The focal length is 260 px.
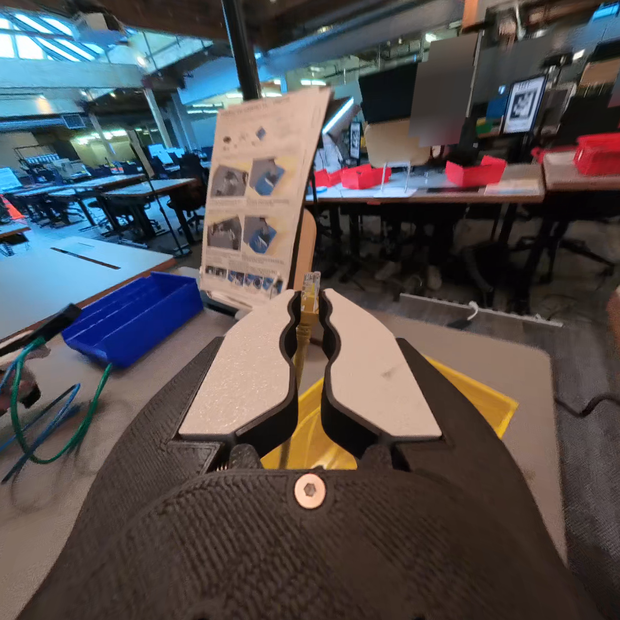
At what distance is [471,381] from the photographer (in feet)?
1.161

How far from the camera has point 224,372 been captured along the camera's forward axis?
0.080m

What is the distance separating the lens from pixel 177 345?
0.679 meters

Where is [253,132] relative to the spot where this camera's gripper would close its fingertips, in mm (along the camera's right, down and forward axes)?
(-123, -378, 420)

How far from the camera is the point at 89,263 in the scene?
46.70 inches

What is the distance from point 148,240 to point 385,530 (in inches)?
189.61

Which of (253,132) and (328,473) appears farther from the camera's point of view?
(253,132)

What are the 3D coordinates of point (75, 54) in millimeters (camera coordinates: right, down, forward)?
(-4222, -4587, 4675)

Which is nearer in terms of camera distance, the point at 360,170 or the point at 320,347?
the point at 320,347

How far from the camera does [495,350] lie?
1.705ft

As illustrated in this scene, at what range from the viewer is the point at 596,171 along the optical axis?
43.44 inches

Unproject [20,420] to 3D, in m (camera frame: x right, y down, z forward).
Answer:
(-0.605, 0.230, 0.543)

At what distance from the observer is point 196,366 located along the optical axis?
0.082 m

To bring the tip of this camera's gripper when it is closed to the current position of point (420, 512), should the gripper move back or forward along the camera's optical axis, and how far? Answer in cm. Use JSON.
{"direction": "back", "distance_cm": 9.8}

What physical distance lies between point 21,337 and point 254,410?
0.674 metres

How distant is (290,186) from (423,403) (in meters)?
0.515

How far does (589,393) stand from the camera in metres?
1.143

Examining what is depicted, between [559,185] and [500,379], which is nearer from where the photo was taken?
[500,379]

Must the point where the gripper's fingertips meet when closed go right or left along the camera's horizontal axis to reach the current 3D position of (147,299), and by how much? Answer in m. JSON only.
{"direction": "left", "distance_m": 0.524}

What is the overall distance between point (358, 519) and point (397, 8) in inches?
300.69

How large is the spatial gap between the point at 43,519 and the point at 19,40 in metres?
7.245

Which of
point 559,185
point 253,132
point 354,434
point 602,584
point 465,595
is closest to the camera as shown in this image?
point 465,595

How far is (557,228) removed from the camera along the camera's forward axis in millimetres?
1745

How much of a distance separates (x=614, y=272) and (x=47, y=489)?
9.611ft

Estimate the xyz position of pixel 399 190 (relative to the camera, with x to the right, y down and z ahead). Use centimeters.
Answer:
(54.3, -72.3, 157.5)

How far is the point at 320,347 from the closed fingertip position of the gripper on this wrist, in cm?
46.5

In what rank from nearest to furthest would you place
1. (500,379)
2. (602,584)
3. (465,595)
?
(465,595) → (500,379) → (602,584)
